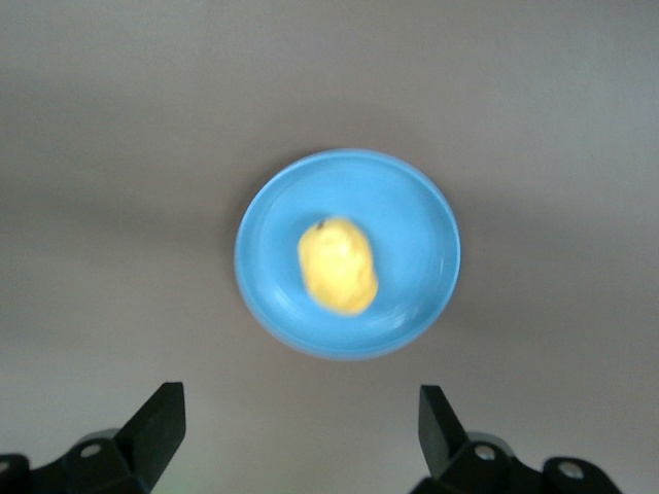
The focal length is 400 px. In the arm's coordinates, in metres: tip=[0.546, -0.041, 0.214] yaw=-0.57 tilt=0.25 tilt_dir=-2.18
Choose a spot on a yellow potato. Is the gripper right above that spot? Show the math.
Yellow potato: at (335, 254)
Where the gripper would land: (318, 244)
Error right in the picture ≈ 0.014 m
Error up in the picture ≈ -0.007 m
Picture right, in the arm's axes = (cos(yaw), sin(yaw)) = (cos(-0.57), sin(-0.57)) = (0.842, -0.540)
Picture up, in the arm's axes = (-sin(yaw), cos(yaw)) = (0.540, 0.842)
Move = error right × picture right + error up × picture up = 0.014 × (0.842, -0.540) + (-0.007) × (0.540, 0.842) = (0.008, -0.013) m
Goal = tip + move = (0.546, -0.041) + (0.008, -0.013) = (0.554, -0.054) m
Distance to move = √(0.008² + (-0.013)²) = 0.015 m
Lined up (within 0.02 m)? 0.015 < 0.02, so yes
